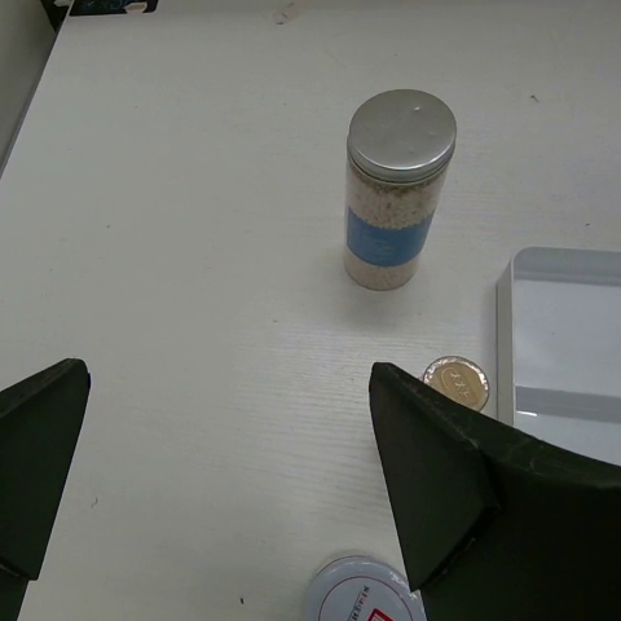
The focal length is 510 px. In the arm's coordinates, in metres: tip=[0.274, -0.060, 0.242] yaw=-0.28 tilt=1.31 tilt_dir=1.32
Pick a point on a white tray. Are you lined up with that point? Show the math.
White tray: at (582, 313)
Where the gripper would land if it went straight down: (279, 474)
Gap right in the image ≈ 0.223 m
Gap up in the image ≈ 0.107 m
Image right, in the arm's axes = (cos(yaw), sin(yaw)) = (cos(-0.28), sin(-0.28)) = (0.961, -0.276)
Image up, in the arm's axes = (-sin(yaw), cos(yaw)) = (0.276, 0.961)
Move = gap right · image right + gap up · image up = 0.223 · (0.961, -0.276) + 0.107 · (0.276, 0.961) = (0.244, 0.041) m
New position = tip + move = (0.274, -0.060) + (0.244, 0.041) = (0.518, -0.019) m
Distance to move = √(0.244² + 0.041²) = 0.247 m
Lined up (within 0.02 m)? 0.247 ≥ 0.02, so no
